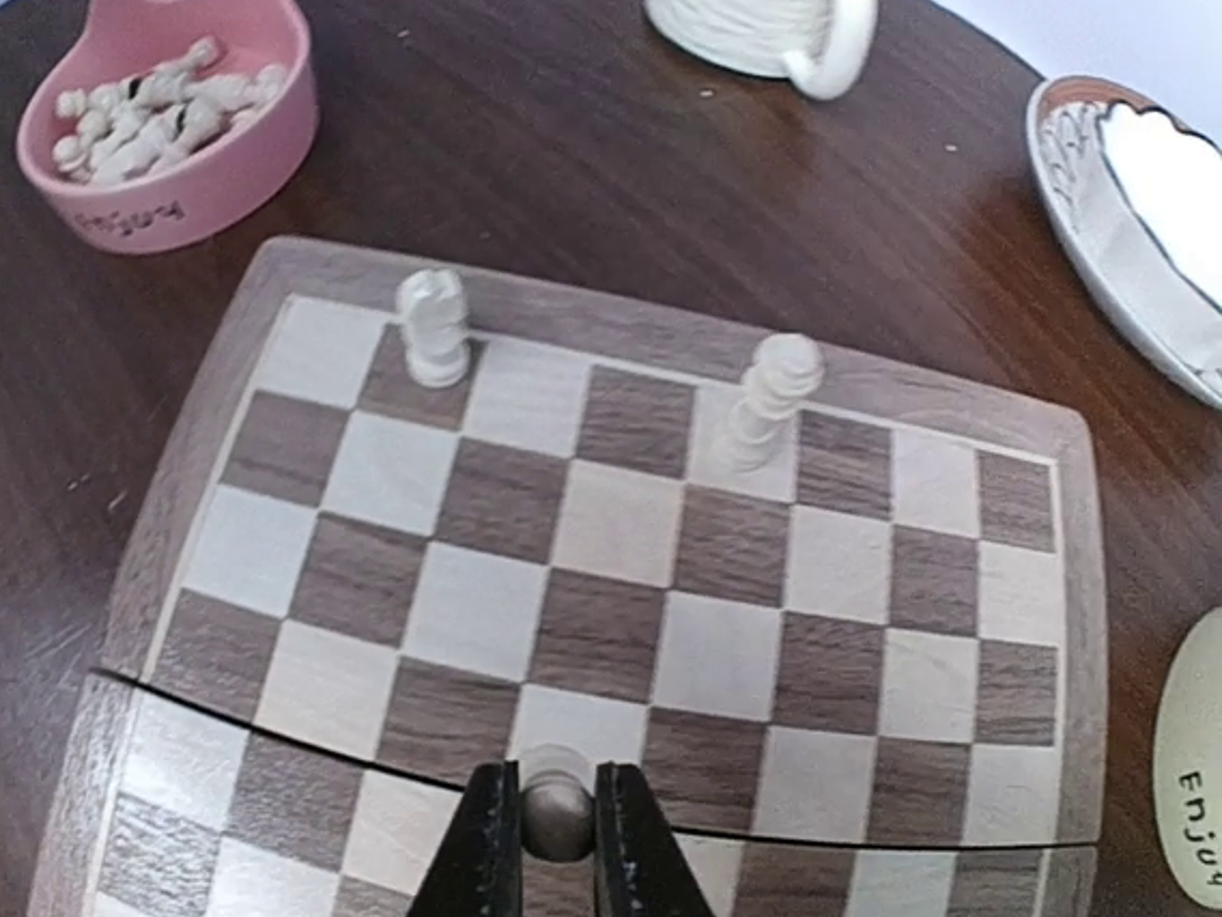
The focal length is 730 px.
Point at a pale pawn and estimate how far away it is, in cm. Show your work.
Position in the image: (431, 298)
Edges: (400, 330), (464, 326)
Apparent span = sqrt((464 - 400)^2 + (330 - 326)^2) = 64 px
Actual span ≈ 1.6 cm
Depth = focal length * actual span / apparent span = 730 * 1.6 / 64 = 18.2 cm
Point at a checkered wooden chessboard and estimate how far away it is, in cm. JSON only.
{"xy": [196, 823], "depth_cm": 14.5}
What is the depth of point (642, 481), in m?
0.191
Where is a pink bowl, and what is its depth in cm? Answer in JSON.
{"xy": [134, 29], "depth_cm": 26.3}
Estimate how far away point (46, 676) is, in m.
0.178
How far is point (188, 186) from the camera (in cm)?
22.5
